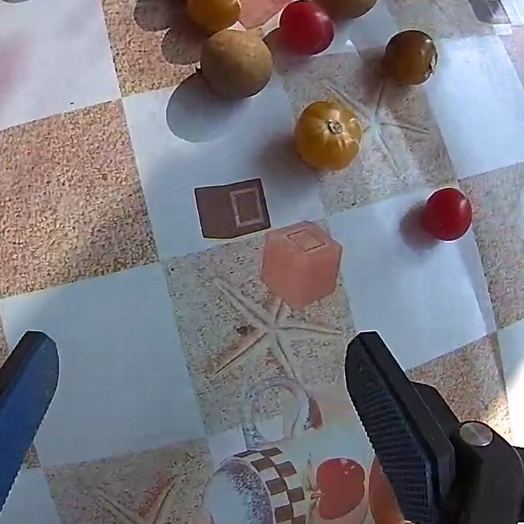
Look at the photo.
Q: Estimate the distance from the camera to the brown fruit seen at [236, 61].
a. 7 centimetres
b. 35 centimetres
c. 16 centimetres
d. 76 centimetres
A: c. 16 centimetres
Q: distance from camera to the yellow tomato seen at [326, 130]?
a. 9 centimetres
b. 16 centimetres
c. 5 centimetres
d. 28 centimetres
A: b. 16 centimetres
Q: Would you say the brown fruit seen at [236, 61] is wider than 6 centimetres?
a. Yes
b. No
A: b. No
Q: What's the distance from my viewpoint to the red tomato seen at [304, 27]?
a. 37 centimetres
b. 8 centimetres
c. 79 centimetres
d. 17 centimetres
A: d. 17 centimetres
